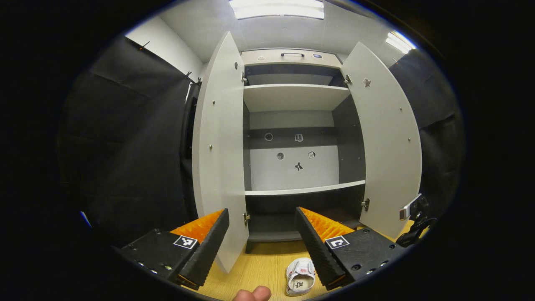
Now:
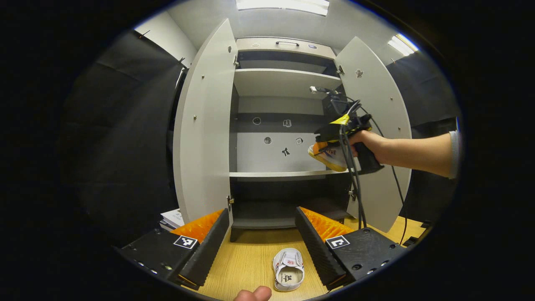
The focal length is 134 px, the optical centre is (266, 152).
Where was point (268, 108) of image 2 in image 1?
[280, 123]
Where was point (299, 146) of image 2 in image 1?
[312, 160]
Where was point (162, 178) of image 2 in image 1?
[176, 193]
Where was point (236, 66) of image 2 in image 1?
[245, 82]
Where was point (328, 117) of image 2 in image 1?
[339, 129]
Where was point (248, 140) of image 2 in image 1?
[261, 157]
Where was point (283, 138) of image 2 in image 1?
[295, 152]
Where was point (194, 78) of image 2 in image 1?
[204, 105]
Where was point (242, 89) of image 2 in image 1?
[252, 105]
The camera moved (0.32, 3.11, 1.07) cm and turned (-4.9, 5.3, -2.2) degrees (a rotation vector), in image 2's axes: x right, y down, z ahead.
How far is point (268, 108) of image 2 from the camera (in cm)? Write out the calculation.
Same point in image 1: (280, 123)
Lens distortion: too large to triangulate
Depth ≈ 66.6 cm
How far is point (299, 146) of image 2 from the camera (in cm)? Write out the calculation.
Same point in image 1: (312, 160)
Lens distortion: small
Corrected for the turn = (312, 160) rotated by (4.9, -5.3, 2.2) degrees = (298, 150)
Disparity in y = 150 − 146 = 4 px, too small to triangulate
Depth ≈ 68.3 cm
